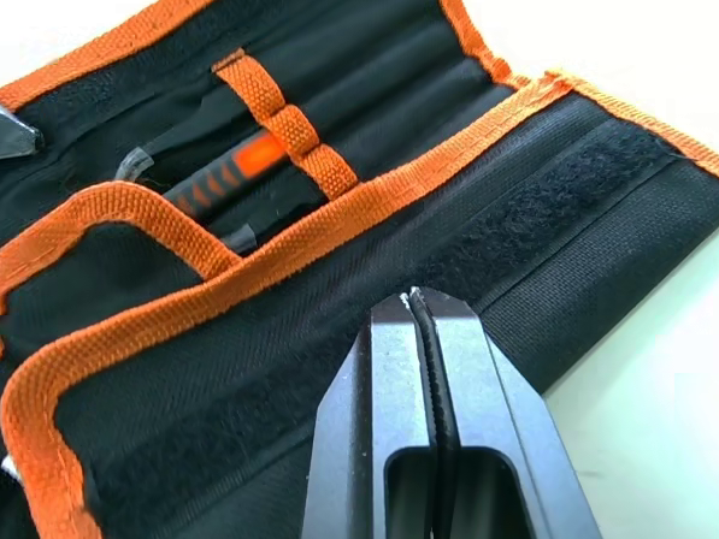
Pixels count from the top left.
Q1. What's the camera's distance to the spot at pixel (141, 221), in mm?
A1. 107 mm

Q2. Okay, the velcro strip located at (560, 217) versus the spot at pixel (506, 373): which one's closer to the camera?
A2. The spot at pixel (506, 373)

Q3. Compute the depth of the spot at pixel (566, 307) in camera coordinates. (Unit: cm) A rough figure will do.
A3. 10 cm

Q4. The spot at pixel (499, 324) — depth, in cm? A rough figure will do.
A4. 10 cm

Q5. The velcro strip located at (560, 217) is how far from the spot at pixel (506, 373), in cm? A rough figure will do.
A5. 6 cm

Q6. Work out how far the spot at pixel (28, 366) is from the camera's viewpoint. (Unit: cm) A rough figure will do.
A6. 9 cm

